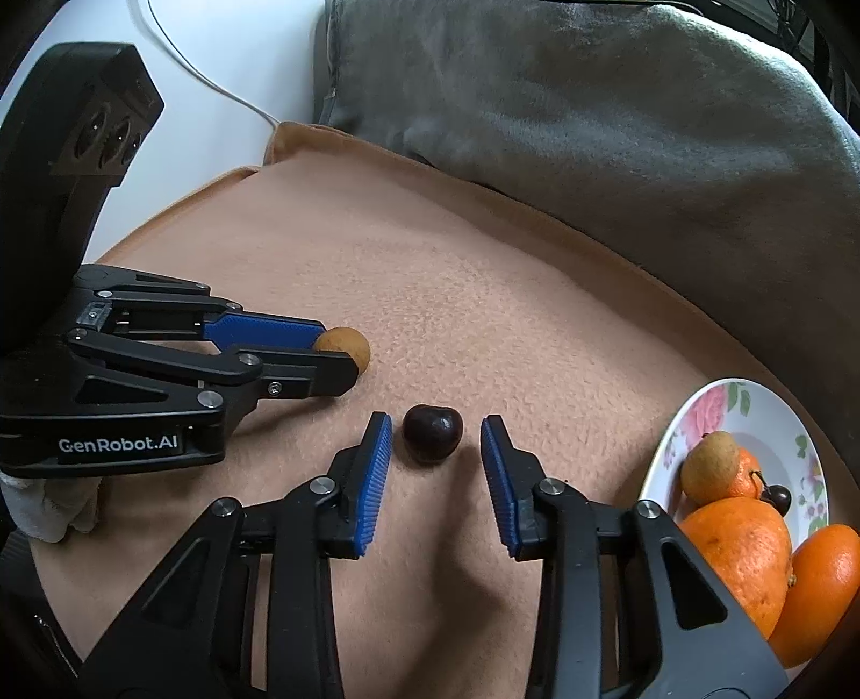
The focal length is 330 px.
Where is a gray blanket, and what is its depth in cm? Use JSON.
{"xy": [667, 134], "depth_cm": 11.3}
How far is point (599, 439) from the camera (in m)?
0.131
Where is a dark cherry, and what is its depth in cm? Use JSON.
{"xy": [431, 428], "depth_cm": 11.9}
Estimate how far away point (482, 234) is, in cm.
21.1
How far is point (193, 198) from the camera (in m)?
0.245
